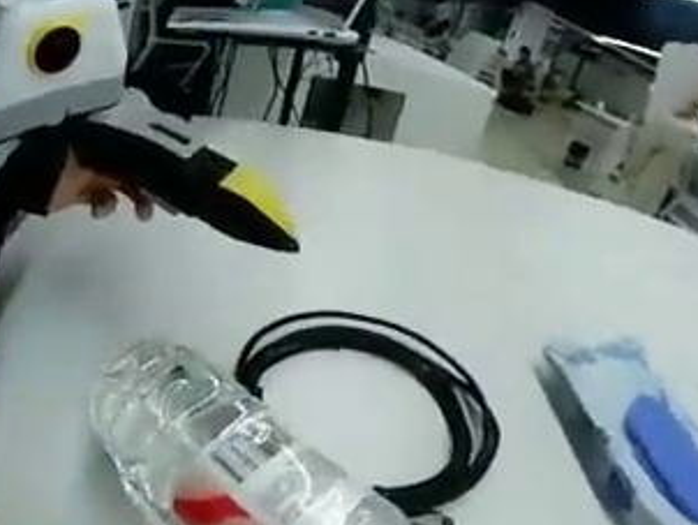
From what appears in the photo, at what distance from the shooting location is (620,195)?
308.6 centimetres

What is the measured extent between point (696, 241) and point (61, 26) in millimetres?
1048

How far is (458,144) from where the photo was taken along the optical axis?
2076 millimetres

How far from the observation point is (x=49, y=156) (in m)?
0.213

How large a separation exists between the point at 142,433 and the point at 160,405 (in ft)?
0.040

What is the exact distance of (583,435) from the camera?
0.255m

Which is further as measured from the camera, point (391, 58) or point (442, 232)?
point (391, 58)

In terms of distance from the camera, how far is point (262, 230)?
22.1cm

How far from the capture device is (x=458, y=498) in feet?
0.673

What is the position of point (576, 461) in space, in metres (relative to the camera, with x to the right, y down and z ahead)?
(0.127, 0.109, 0.237)

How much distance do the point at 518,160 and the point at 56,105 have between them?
3.947m

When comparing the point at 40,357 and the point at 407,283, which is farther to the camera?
the point at 407,283

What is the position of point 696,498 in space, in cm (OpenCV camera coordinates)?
(19.2, 12.5, 19.9)

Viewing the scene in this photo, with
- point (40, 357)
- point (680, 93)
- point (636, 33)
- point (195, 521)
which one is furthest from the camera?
point (636, 33)

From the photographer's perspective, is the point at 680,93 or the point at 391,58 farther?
the point at 680,93

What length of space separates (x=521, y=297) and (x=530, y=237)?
15.1 centimetres

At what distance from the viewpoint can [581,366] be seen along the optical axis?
280 mm

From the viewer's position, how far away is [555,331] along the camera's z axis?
1.163ft

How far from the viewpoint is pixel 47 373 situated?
217 mm

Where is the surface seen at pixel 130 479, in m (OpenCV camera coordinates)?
(-0.083, 0.074, 0.154)

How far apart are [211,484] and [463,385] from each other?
6.67 inches

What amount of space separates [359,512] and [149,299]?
20.7 centimetres

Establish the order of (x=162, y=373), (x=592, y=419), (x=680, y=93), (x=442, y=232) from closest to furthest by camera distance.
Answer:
1. (x=162, y=373)
2. (x=592, y=419)
3. (x=442, y=232)
4. (x=680, y=93)
